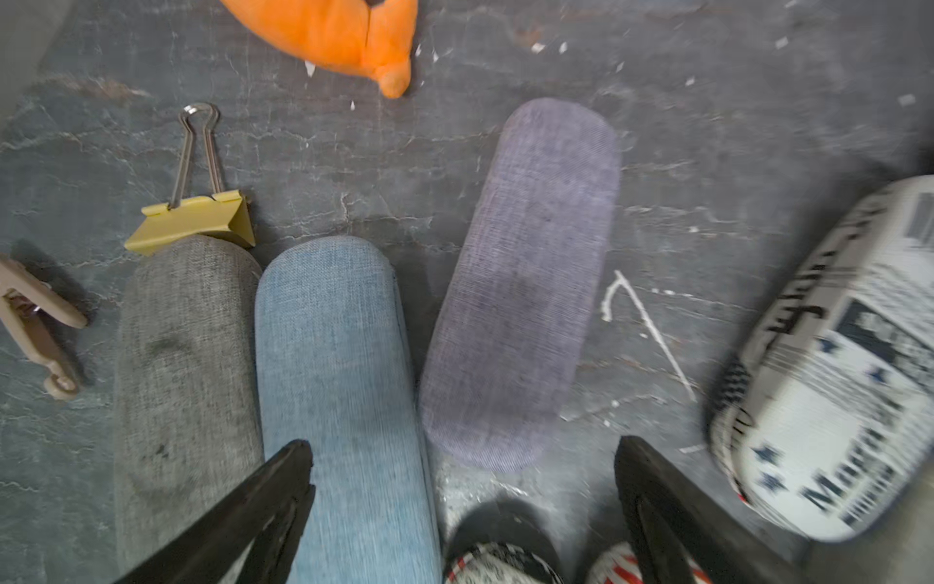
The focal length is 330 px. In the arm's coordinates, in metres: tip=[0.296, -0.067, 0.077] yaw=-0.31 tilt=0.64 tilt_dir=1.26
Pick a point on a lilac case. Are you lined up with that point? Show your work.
Lilac case: at (521, 282)
Where the gripper would land if lowered straight down: (466, 429)
Gap right in the image ≈ 0.022 m
Gap up in the image ≈ 0.054 m
Image right, in the arm's axes = (cos(yaw), sin(yaw)) = (cos(-0.31), sin(-0.31)) = (0.952, -0.305)
Image up, in the arm's axes = (-sin(yaw), cos(yaw)) = (0.305, 0.952)
Move = gap right × image right + gap up × image up = 0.022 × (0.952, -0.305) + 0.054 × (0.305, 0.952) = (0.037, 0.045) m
Target = tip + move = (0.296, -0.067) + (0.037, 0.045) = (0.333, -0.022) m
Length of the move = √(0.037² + 0.045²) = 0.058 m
Lined up (within 0.02 m)? 0.058 ≥ 0.02, so no
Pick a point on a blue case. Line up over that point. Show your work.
Blue case: at (338, 379)
Where the gripper would land if lowered straight down: (466, 429)
Gap right in the image ≈ -0.051 m
Gap up in the image ≈ 0.019 m
Image right, in the arm's axes = (cos(yaw), sin(yaw)) = (cos(-0.31), sin(-0.31)) = (0.952, -0.305)
Image up, in the arm's axes = (-sin(yaw), cos(yaw)) = (0.305, 0.952)
Move = gap right × image right + gap up × image up = -0.051 × (0.952, -0.305) + 0.019 × (0.305, 0.952) = (-0.043, 0.034) m
Target = tip + move = (0.296, -0.067) + (-0.043, 0.034) = (0.253, -0.033) m
Length of the move = √((-0.043)² + 0.034²) = 0.055 m
Already lined up (within 0.02 m)? 0.055 ≥ 0.02, so no
